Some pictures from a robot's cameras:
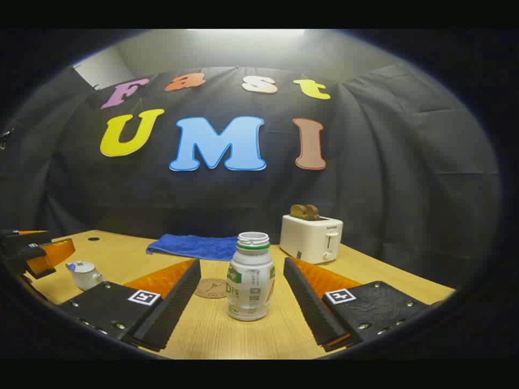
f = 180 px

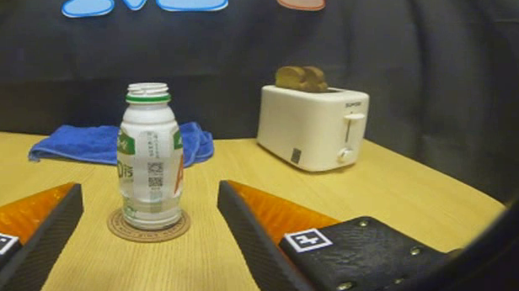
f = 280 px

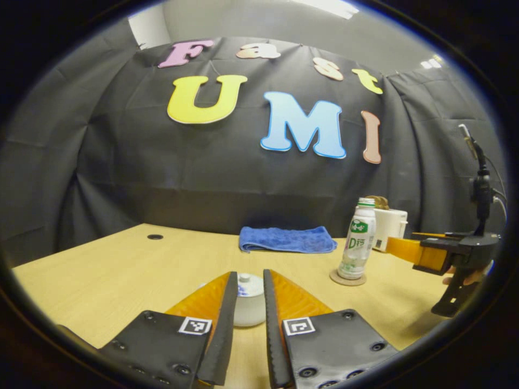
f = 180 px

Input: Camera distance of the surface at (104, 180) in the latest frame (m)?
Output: The depth is 0.559 m.
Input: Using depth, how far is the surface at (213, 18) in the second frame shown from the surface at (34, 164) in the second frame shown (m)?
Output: Approximately 0.489 m.
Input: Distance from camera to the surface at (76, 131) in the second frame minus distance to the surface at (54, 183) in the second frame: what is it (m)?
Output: by 0.151 m
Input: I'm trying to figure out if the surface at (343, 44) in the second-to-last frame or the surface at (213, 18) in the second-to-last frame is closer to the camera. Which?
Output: The nearer one is the surface at (213, 18) in the second-to-last frame.
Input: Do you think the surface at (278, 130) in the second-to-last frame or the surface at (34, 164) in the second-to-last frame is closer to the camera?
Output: the surface at (34, 164) in the second-to-last frame
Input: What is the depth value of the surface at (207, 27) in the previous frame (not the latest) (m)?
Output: 0.513 m.
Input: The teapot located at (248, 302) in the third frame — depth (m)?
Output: 0.166 m or so.
